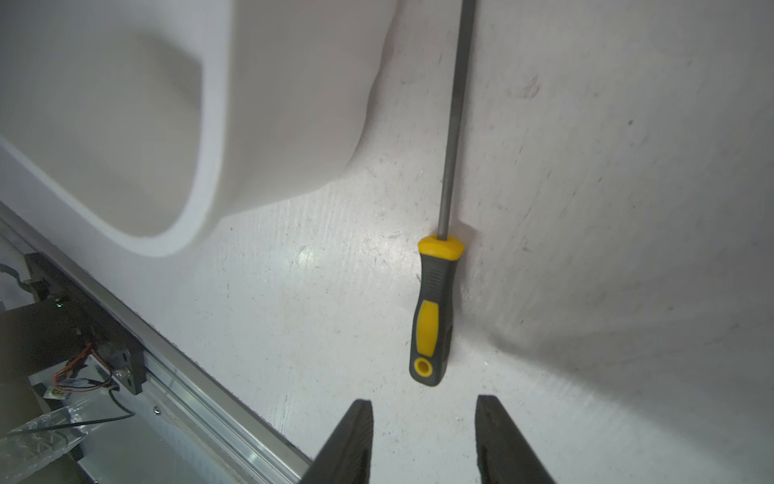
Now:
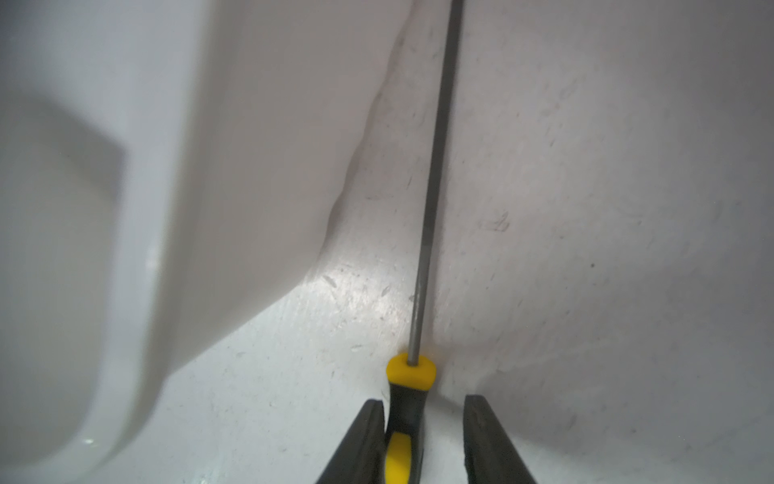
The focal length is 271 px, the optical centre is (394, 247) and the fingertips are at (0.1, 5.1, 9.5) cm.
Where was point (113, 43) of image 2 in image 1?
out of view
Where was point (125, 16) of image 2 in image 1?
out of view
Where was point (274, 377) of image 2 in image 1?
[328, 266]
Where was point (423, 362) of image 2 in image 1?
[451, 239]
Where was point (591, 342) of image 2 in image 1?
[626, 212]
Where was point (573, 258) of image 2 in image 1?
[608, 117]
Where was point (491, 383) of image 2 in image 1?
[517, 261]
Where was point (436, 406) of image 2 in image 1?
[465, 286]
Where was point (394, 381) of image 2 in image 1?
[424, 253]
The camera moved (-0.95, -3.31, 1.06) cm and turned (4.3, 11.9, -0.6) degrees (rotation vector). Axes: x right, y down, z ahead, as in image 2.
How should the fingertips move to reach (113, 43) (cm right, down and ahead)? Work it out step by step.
In image 1: out of view, so can't triangulate
Depth by eye ~ 8.8 cm
Right of the camera ~ -9.2 cm
Down from the camera ~ -6.2 cm
From the fingertips = (right, down, depth) - fingertips = (-9.2, -6.2, 8.8) - (0.1, 5.1, 9.5) = (-9.3, -11.3, -0.7) cm
Between the fingers? no
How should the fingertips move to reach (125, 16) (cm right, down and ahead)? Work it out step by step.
In image 1: out of view, so can't triangulate
Depth by eye ~ 8.7 cm
Right of the camera ~ -8.6 cm
Down from the camera ~ -6.9 cm
From the fingertips = (right, down, depth) - fingertips = (-8.6, -6.9, 8.7) - (0.1, 5.1, 9.5) = (-8.7, -12.0, -0.8) cm
Between the fingers? no
